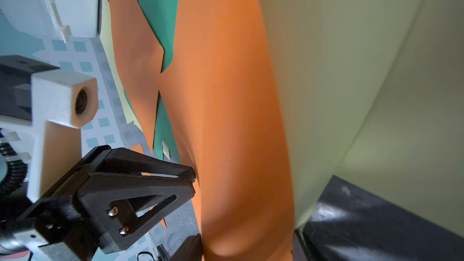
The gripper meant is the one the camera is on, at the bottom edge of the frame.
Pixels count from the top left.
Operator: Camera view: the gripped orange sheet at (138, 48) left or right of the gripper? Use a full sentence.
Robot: Relative to the gripper, the gripped orange sheet at (138, 48) is on the left.
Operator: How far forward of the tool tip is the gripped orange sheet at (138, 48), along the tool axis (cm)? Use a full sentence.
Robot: The approach-axis offset between the TCP and the gripped orange sheet at (138, 48) is 18.4 cm.
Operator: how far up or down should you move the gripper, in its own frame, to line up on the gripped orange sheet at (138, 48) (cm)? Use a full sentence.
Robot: The up/down offset of the gripped orange sheet at (138, 48) from the tool axis, in the tool frame, is 9.8 cm up.
